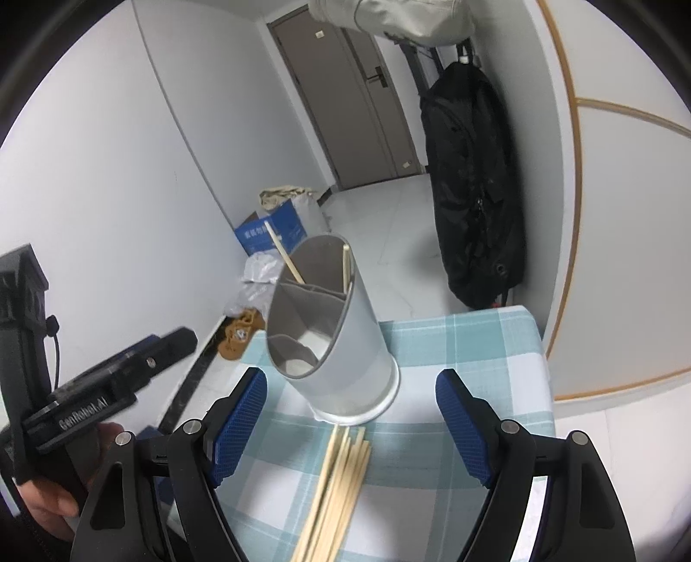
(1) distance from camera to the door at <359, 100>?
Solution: 186 centimeters.
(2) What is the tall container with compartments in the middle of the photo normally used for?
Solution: Holding chopsticks or other utensils
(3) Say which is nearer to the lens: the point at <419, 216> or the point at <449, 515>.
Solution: The point at <449, 515>.
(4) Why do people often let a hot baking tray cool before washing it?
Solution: They let it cool so they don't burn themselves and the tray doesn't warp in cold water.
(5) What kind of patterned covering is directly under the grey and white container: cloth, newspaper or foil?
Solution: Cloth
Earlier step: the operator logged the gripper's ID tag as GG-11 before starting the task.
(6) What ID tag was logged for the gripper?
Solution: The gripper's ID tag was logged as GG-11.
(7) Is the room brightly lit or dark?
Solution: The room is brightly lit.
